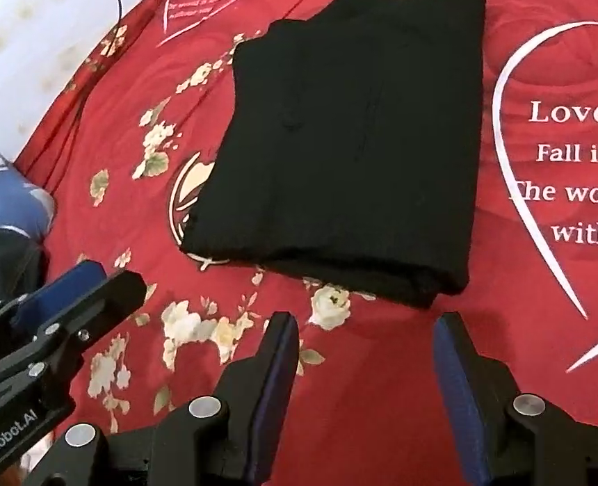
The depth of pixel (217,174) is twenty-eight centimetres.
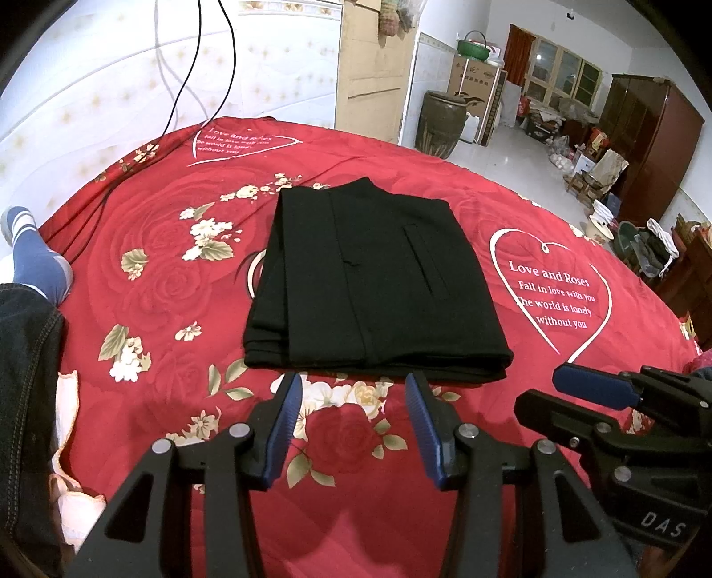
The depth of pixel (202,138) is thirty-nine centimetres.
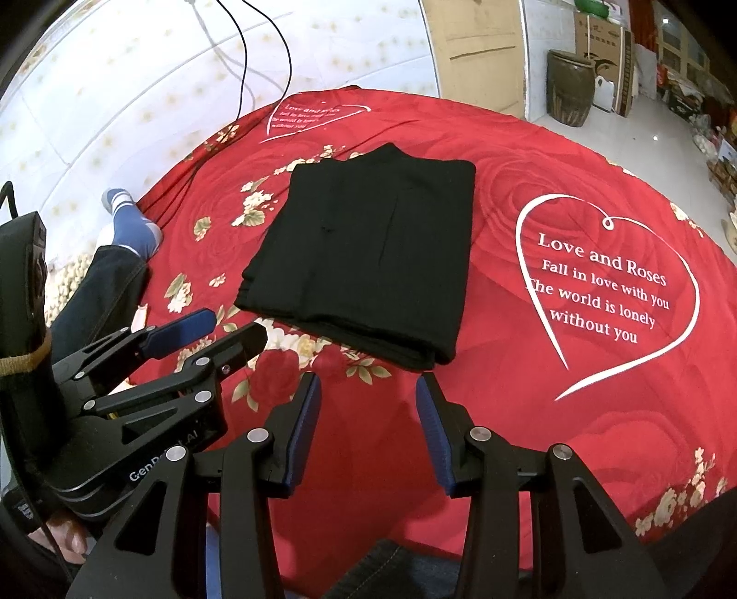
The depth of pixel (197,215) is thirty-eight centimetres.
